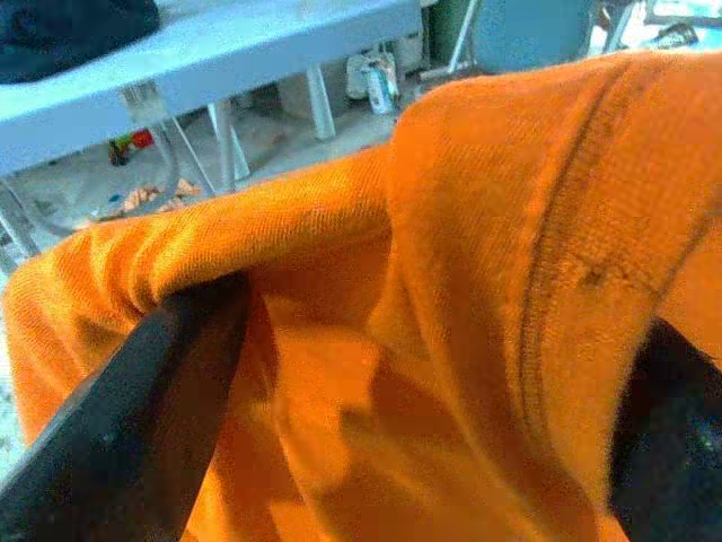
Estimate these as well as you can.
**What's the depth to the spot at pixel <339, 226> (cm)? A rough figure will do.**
That's 7 cm.

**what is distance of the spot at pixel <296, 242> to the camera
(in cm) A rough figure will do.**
Its depth is about 8 cm.

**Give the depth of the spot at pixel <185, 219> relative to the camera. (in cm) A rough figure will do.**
8 cm.

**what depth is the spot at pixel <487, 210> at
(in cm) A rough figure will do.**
The camera is 6 cm from the spot at pixel <487, 210>.

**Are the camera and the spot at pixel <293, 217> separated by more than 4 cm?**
Yes.

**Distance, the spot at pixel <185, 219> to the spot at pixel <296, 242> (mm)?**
I'd say 21 mm.

